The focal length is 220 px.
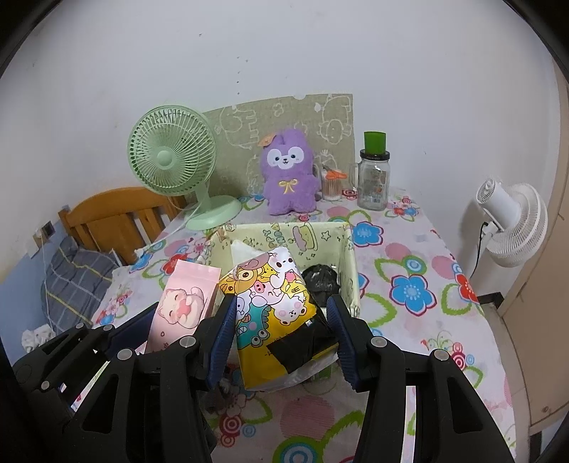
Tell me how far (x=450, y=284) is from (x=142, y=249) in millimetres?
683

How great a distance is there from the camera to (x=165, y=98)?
498 millimetres

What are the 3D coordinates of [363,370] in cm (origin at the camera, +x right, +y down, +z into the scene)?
(2.9, 4.6, 6.7)

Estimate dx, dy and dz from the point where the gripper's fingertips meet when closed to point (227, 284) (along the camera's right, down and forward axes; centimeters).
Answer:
(-3.5, -1.2, 0.0)

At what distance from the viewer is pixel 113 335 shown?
9.2cm

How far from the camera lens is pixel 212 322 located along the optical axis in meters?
0.092

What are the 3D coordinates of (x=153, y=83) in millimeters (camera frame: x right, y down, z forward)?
(-408, -506, 461)

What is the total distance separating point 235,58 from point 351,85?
32.3 cm

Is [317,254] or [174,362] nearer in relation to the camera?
[174,362]

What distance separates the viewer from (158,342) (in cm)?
11.4

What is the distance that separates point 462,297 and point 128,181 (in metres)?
1.041

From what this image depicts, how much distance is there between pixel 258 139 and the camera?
57.3cm

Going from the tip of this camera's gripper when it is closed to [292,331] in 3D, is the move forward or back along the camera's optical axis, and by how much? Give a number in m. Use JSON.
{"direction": "back", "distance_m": 0.027}

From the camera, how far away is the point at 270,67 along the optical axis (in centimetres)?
44.1

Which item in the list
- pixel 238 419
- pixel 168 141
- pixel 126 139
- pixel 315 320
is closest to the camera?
pixel 315 320

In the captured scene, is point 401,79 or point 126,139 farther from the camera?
point 126,139

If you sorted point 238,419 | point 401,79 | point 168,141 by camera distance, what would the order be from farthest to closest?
point 401,79 → point 168,141 → point 238,419

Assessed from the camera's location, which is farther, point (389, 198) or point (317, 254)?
point (389, 198)

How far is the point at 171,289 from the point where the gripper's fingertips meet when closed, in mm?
76

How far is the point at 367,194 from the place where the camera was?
1.592 ft

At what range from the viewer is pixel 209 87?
481mm

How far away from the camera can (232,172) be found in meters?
0.641

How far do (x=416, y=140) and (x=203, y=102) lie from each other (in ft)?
2.073

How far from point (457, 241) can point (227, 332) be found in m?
0.927

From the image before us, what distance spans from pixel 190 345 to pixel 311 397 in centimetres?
19.9

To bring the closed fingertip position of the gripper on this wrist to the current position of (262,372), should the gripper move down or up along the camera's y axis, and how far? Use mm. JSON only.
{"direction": "down", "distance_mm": 25}

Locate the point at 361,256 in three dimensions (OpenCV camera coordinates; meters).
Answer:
(0.143, 0.024, 0.382)
